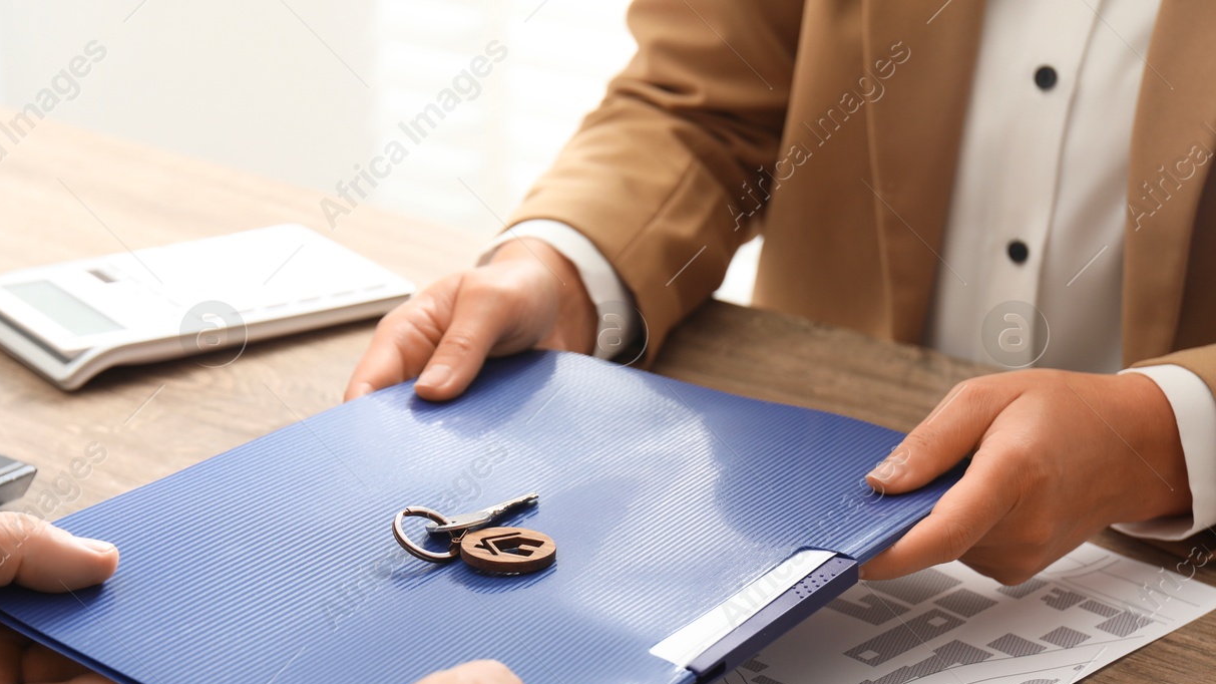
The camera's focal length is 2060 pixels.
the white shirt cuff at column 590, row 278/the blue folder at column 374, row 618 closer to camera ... the blue folder
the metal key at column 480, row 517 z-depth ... 696 mm
